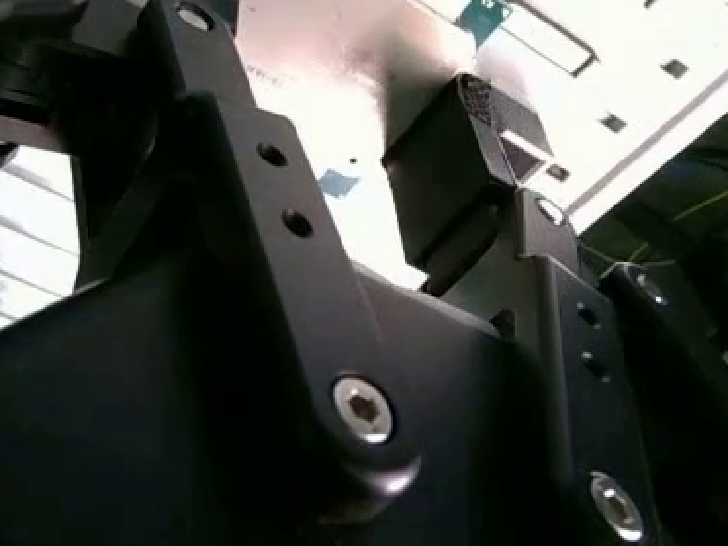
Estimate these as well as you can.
Going straight from the surface at (x=511, y=59) to the cpu near (x=349, y=8) covers 10 in.
The camera is separated from the surface at (x=378, y=61) by 6 in.
Looking through the camera, the cpu near (x=349, y=8) is about 6 in away.
The Euclidean distance from the surface at (x=652, y=245) to the surface at (x=490, y=321) measures 65 in.
The surface at (x=490, y=321) has a depth from the camera of 4 in.
The vector from the surface at (x=308, y=261) to the surface at (x=390, y=128) has a length of 3 in.
Of the surface at (x=560, y=22) and the surface at (x=652, y=245), the lower depth value goes to the surface at (x=560, y=22).
Behind the surface at (x=308, y=261), at a greater camera distance, sits the surface at (x=390, y=128), by 3 in.
